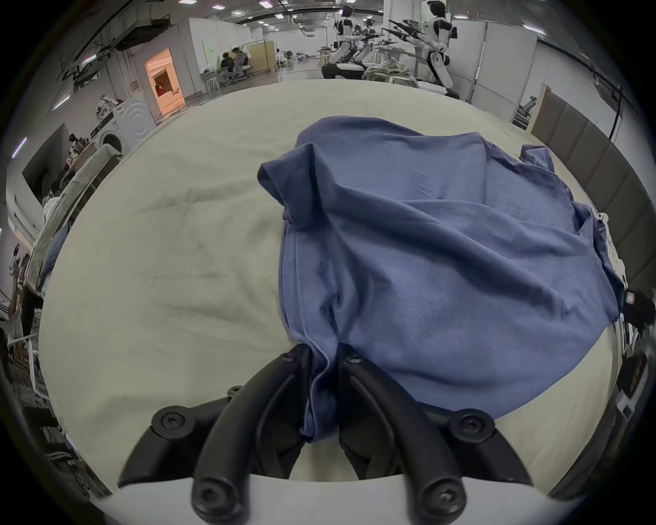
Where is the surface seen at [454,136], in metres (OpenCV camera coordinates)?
(0.222, -0.222, 0.245)

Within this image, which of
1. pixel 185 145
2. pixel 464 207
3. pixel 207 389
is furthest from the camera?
pixel 185 145

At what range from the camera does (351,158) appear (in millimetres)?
220

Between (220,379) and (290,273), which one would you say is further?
(290,273)

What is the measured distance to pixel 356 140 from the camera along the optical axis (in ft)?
0.762

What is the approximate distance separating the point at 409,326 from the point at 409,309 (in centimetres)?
1.2

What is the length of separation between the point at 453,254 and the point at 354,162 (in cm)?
15.7

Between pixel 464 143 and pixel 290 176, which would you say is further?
pixel 464 143

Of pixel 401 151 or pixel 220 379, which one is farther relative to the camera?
pixel 401 151

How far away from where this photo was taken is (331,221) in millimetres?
168

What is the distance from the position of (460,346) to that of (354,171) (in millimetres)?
207

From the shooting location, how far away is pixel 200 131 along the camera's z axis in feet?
0.929

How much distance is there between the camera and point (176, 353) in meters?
0.089

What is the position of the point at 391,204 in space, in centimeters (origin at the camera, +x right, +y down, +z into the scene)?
(5.1, -4.8, 14.8)

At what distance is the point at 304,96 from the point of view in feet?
1.131

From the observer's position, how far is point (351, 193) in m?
0.150

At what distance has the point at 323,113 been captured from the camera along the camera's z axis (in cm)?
26.1

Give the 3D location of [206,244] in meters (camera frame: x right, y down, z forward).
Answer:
(-0.093, -0.014, 0.129)

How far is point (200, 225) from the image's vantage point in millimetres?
140

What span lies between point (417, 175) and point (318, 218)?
144 mm

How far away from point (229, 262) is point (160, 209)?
141 mm

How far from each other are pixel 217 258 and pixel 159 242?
0.080 metres

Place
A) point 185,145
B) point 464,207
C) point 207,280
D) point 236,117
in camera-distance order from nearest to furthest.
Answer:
point 207,280 → point 464,207 → point 185,145 → point 236,117
